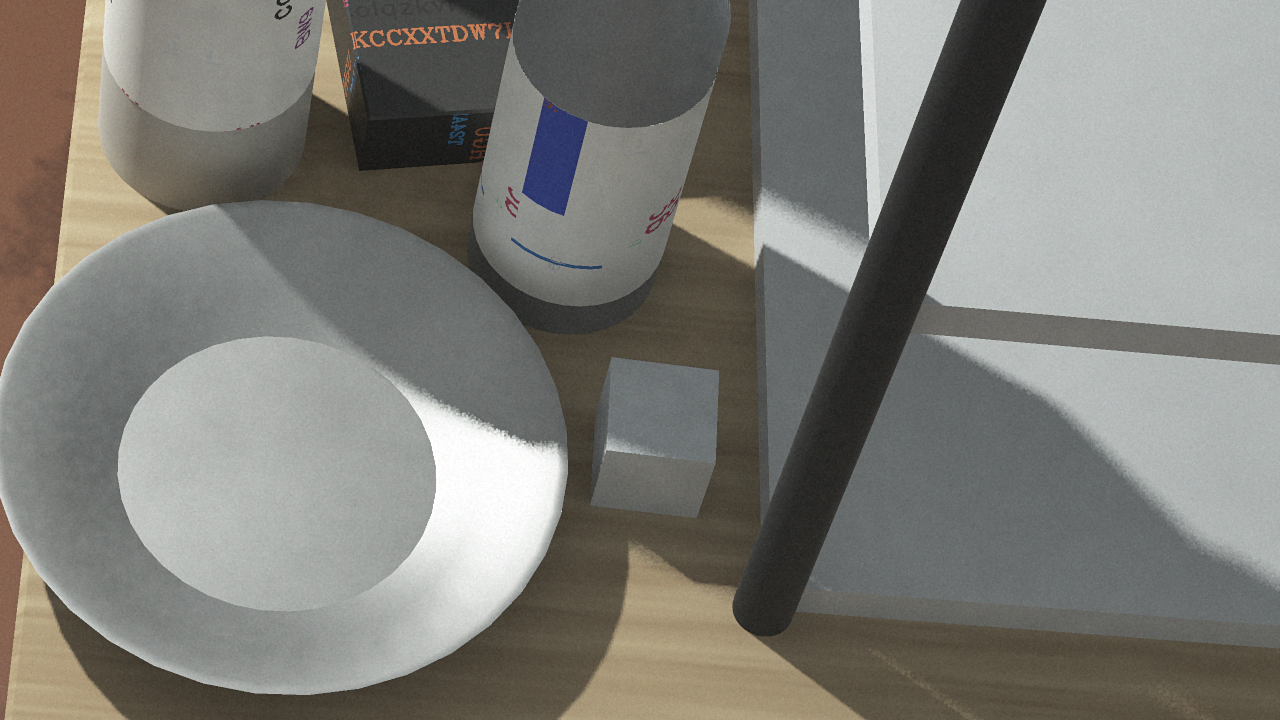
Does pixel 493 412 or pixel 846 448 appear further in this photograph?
pixel 493 412

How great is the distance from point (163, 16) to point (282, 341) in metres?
0.102

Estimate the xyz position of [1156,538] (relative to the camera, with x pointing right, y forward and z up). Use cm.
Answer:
(14.5, 103.4, -5.0)

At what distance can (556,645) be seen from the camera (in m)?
1.000

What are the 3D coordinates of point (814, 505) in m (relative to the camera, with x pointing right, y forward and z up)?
(0.045, 0.952, -0.037)

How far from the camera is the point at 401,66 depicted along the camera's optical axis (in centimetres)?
106.2

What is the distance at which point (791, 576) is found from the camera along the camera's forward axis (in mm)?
983

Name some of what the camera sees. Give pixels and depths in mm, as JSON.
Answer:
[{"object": "plate", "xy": [280, 447], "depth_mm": 1014}]

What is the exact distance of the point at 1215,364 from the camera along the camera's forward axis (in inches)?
42.08

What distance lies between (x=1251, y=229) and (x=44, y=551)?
32.2 centimetres

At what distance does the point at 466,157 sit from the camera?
3.532ft

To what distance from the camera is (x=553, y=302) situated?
1.040 m

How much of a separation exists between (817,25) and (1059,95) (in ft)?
0.636

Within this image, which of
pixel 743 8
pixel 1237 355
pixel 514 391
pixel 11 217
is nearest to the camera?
pixel 1237 355

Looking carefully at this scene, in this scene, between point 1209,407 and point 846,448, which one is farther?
point 1209,407

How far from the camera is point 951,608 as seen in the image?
101.6cm

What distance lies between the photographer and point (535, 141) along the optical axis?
987 mm

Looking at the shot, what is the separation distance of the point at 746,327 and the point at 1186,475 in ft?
0.434
